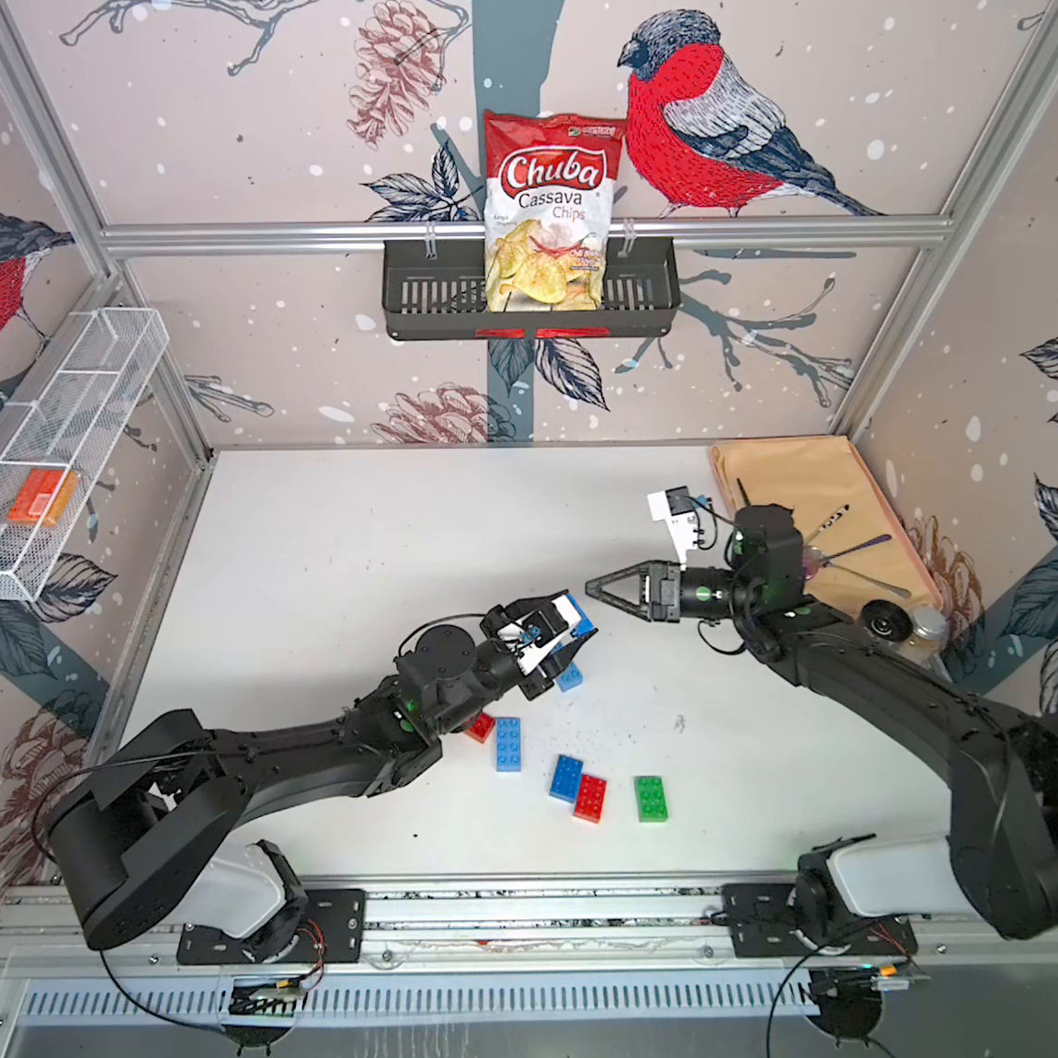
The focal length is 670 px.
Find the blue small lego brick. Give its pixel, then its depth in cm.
(567, 772), 84.1 cm
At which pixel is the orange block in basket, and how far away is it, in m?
(41, 499), 0.722 m
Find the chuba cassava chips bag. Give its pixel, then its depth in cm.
(549, 179), 86.6 cm
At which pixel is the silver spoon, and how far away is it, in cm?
(816, 556), 105.6 cm
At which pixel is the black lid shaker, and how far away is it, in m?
(883, 618), 0.868 m
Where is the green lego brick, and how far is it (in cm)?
(651, 805), 81.5 cm
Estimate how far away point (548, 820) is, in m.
0.830
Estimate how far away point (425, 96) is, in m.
0.846
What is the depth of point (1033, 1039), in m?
0.696
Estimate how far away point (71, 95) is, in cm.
81.8
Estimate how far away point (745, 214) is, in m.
0.965
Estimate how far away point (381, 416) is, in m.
1.239
